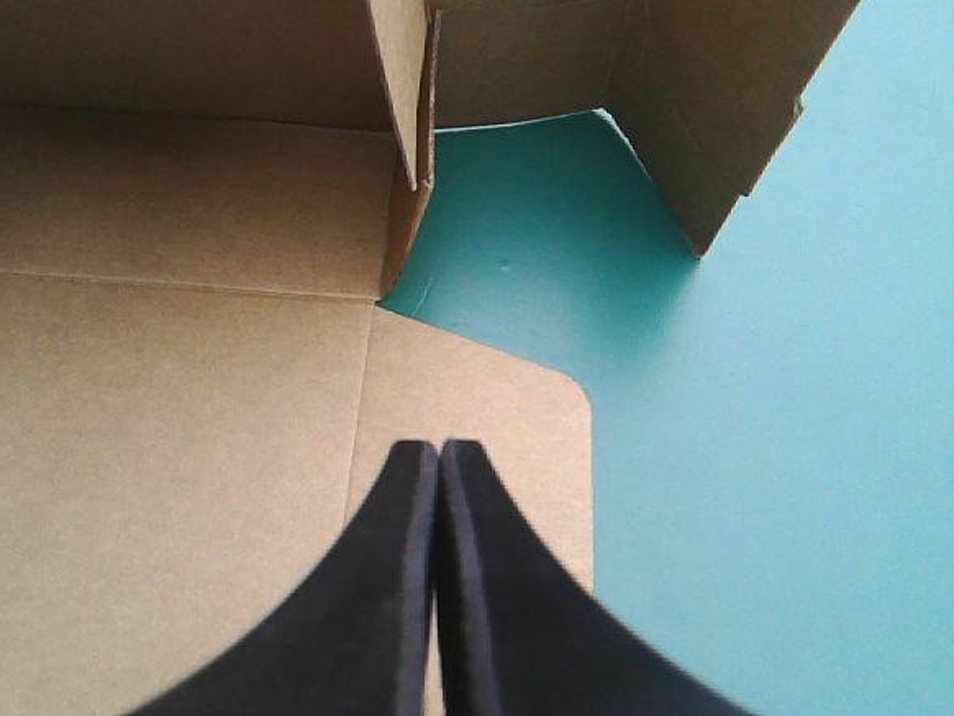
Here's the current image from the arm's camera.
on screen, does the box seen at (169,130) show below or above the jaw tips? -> above
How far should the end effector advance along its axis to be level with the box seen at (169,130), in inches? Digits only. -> 12.0
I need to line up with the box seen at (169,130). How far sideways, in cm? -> 13.2 to the left
